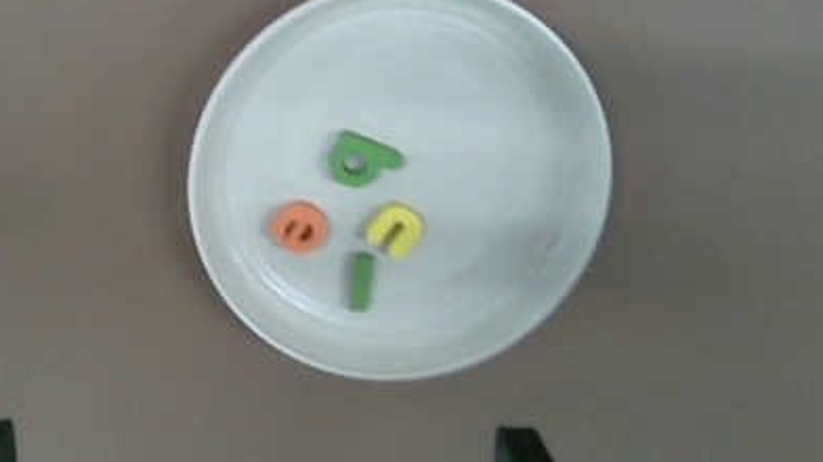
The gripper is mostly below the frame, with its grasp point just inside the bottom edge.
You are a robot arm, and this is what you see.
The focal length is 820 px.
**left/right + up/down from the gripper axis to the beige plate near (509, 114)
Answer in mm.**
Shift 106 millimeters to the right and 49 millimeters up.

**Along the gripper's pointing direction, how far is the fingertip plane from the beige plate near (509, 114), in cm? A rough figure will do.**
Roughly 23 centimeters.

